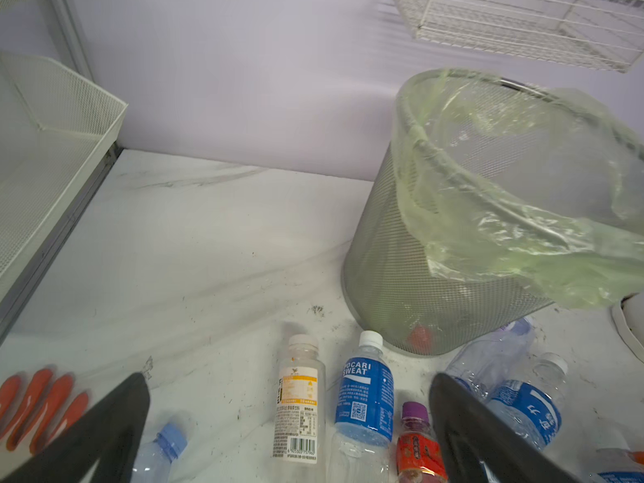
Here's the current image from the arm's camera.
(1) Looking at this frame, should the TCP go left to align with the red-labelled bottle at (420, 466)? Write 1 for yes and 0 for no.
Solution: 0
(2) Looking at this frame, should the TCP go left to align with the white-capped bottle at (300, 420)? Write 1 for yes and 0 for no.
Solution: 0
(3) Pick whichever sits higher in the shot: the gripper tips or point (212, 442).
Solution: The gripper tips.
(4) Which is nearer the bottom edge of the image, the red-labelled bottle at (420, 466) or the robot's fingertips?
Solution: The red-labelled bottle at (420, 466).
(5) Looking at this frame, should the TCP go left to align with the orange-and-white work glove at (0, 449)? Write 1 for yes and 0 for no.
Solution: 1
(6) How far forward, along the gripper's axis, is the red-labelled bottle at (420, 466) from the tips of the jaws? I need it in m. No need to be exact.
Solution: 0.09 m.
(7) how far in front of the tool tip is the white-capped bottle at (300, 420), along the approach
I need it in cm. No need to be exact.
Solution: 12 cm.
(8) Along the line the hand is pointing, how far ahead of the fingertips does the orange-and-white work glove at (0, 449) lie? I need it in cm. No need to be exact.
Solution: 10 cm.
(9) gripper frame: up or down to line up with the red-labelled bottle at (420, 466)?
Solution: Down.
